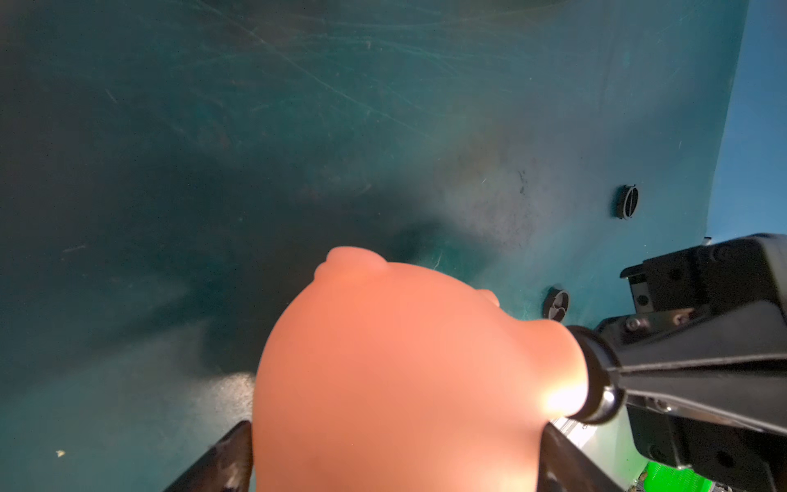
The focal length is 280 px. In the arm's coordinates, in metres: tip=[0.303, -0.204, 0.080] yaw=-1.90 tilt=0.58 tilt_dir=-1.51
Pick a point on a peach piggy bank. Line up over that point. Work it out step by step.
Peach piggy bank: at (411, 390)
Spot straight below the gripper: (390, 414)
Offset right in the image: about -0.002 m
Offset up in the image: about 0.022 m
Image right, in the arm's axes = (cos(yaw), sin(yaw)) = (cos(-1.90), sin(-1.90)) = (-0.323, -0.946)
Image up, in the arm's axes = (-sin(yaw), cos(yaw)) = (0.946, -0.323)
Move = offset right * image right + offset up * image up = -0.002 * (-0.323, -0.946) + 0.022 * (0.946, -0.323) = (0.021, -0.005) m
New position = tip + move = (0.303, -0.204) + (0.021, -0.005) = (0.324, -0.209) m
Length of the move = sqrt(0.021^2 + (-0.005)^2) = 0.022 m
Lined up before the move (within 0.02 m)? 0.022 >= 0.02, so no
